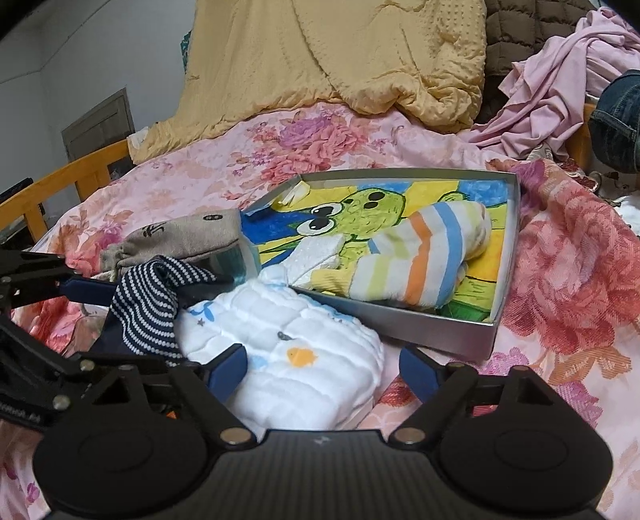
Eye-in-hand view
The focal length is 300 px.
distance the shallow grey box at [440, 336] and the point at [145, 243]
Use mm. 227
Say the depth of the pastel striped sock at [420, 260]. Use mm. 183
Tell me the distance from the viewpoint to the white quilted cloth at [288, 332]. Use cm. 15.8
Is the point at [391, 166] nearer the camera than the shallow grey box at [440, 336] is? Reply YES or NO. NO
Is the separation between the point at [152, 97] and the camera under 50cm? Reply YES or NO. NO
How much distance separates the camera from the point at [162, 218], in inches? 18.4
